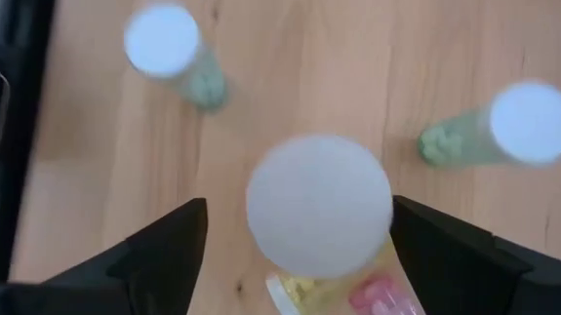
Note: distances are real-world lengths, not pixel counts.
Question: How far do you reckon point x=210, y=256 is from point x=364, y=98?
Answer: 11.4 cm

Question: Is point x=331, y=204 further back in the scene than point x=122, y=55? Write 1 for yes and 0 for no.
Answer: 0

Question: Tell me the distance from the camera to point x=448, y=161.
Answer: 14.9 cm

